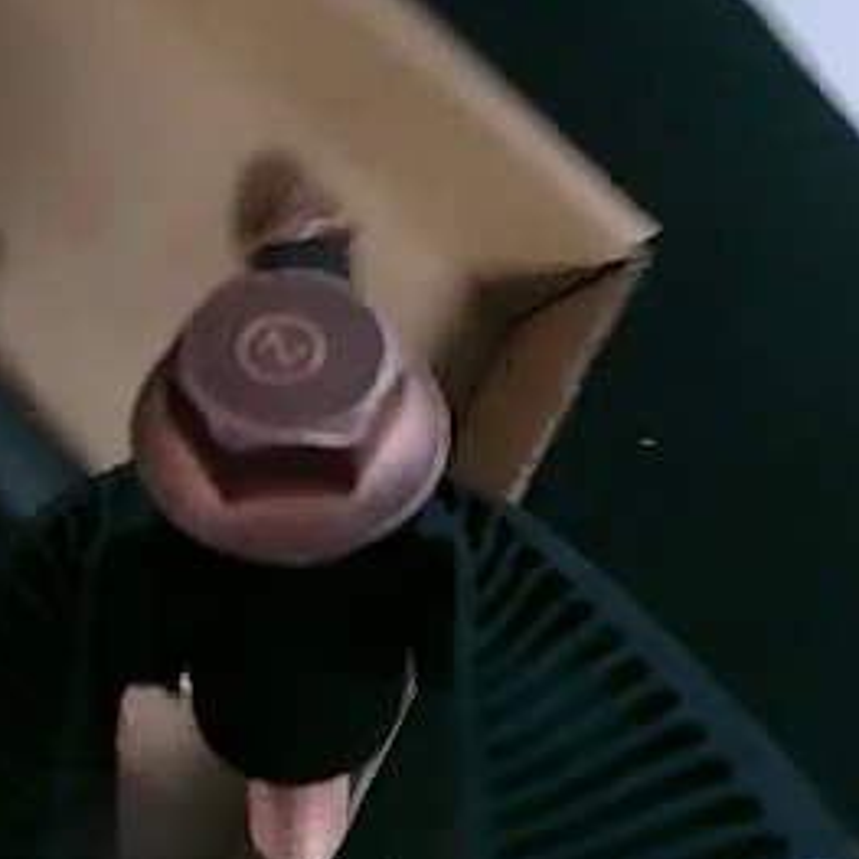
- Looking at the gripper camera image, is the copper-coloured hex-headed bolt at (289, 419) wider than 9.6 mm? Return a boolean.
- true
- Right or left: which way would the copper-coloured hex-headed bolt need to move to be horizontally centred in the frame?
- right
